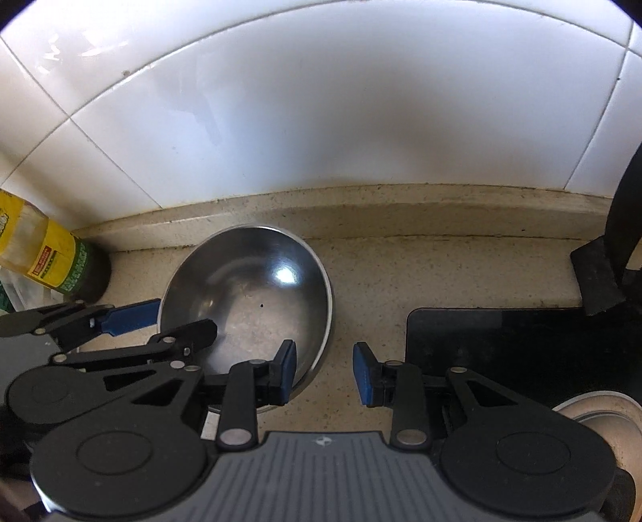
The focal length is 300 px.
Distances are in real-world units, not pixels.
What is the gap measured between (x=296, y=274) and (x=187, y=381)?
10.2 cm

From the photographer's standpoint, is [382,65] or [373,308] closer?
[382,65]

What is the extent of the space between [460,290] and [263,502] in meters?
0.19

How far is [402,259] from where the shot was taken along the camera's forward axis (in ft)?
0.70

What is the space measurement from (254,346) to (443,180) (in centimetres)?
15.6

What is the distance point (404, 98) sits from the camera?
4.91 inches

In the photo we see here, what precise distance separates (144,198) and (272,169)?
126 mm

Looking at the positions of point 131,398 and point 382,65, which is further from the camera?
point 382,65

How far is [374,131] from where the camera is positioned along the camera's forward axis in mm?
148

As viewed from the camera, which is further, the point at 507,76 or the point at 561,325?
the point at 561,325

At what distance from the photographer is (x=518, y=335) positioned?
168 millimetres

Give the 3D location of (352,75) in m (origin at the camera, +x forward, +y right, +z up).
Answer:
(0.116, 0.013, 0.093)

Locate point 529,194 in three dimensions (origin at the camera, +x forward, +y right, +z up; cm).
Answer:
(16.4, 13.9, 5.7)

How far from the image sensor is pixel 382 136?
15.1cm

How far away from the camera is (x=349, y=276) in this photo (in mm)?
217

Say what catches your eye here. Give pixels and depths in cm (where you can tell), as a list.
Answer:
- single stainless steel bowl (249,289): 18.0 cm
- black mat (502,353): 16.7 cm
- metal vessel (594,414)

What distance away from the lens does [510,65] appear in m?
0.09

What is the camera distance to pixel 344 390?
0.617 ft
